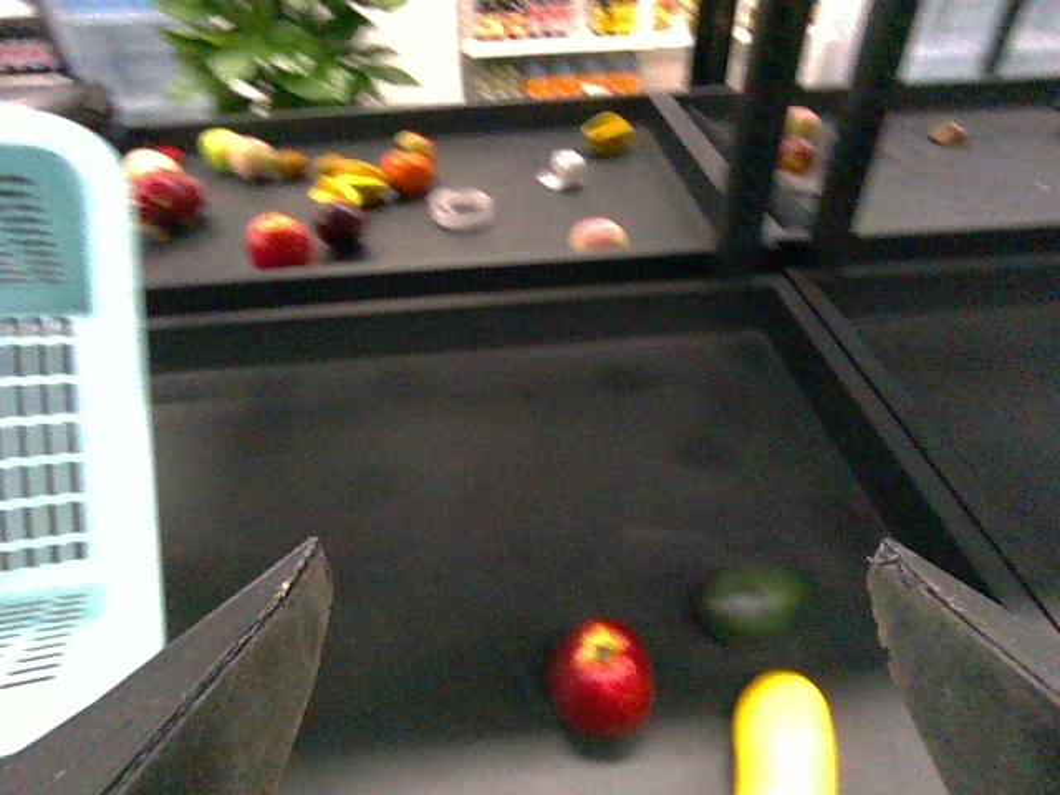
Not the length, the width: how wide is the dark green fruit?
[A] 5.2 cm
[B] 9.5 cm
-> A
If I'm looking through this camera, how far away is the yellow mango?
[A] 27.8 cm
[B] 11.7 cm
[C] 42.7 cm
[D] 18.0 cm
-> C
